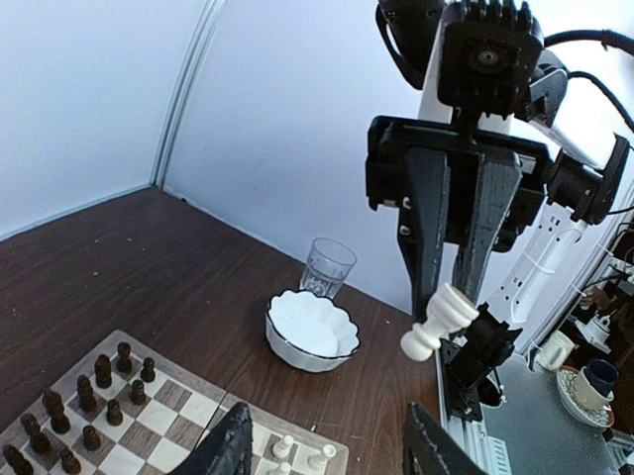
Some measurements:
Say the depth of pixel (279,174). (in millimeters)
695 millimeters
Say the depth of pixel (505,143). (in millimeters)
148 millimeters
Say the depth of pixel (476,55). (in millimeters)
95 millimeters
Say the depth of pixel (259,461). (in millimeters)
260 millimeters
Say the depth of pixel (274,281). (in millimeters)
584 millimeters
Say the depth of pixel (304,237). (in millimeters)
726 millimeters
